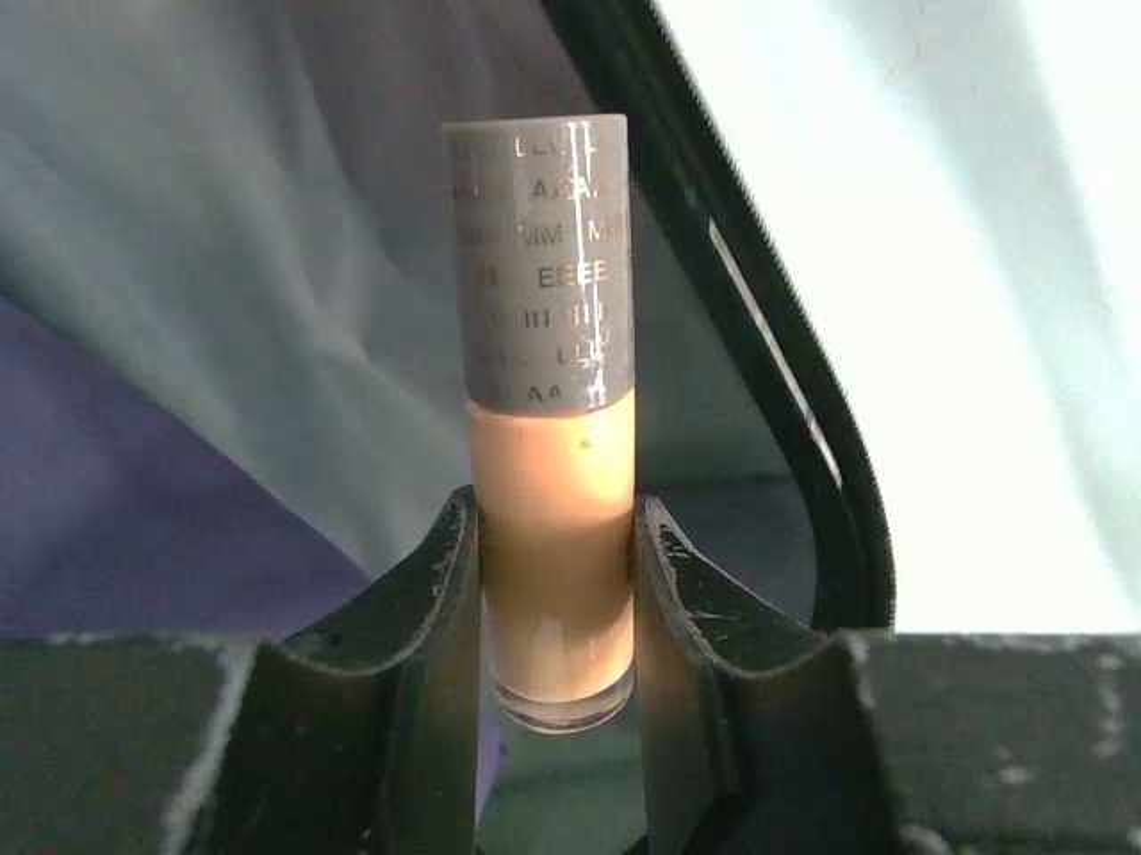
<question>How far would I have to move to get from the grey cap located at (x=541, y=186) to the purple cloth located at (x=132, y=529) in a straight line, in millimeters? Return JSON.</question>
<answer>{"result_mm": 121}</answer>
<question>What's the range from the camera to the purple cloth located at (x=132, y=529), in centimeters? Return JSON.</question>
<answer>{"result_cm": 15.1}</answer>
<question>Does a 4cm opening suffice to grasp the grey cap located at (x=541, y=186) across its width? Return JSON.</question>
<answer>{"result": true}</answer>
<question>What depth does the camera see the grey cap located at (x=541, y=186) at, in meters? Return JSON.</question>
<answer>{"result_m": 0.099}</answer>
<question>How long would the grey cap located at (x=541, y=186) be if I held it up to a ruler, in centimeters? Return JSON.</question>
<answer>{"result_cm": 4.4}</answer>
